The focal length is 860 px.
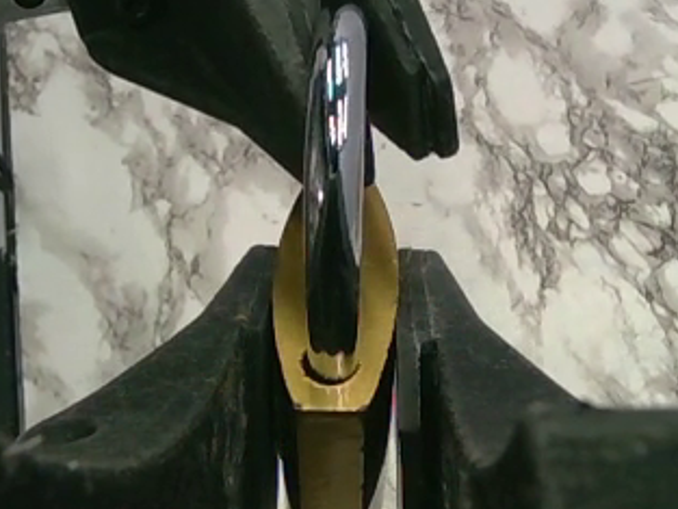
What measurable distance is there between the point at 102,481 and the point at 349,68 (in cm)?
6.5

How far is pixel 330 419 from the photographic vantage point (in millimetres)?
106

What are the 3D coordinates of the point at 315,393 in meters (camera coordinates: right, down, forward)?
(-0.003, 0.016, 0.106)

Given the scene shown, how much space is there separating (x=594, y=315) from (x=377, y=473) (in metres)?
0.39

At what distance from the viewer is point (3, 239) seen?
0.53 m

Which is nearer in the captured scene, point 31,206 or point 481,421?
point 481,421

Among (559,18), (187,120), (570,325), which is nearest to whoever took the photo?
(570,325)

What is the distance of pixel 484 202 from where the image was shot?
536 mm

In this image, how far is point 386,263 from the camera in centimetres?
11.8

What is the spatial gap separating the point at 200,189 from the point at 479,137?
18.9 cm

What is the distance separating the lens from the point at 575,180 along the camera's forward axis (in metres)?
0.55

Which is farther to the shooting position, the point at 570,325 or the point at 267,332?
the point at 570,325

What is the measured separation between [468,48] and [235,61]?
0.53 meters

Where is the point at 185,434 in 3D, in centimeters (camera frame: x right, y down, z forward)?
(-1.3, 1.5, 7.3)

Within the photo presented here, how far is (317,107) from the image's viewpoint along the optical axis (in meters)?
0.10

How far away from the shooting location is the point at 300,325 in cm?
11.2

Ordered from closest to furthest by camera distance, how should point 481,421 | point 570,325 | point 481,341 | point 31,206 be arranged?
point 481,421
point 481,341
point 570,325
point 31,206

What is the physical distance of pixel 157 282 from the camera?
506mm

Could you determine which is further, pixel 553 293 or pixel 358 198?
pixel 553 293

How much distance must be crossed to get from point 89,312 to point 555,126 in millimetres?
323

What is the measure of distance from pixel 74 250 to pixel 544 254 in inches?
11.10

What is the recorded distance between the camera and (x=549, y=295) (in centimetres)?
49.2

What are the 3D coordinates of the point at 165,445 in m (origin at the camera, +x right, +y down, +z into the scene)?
(-0.013, 0.014, 0.068)
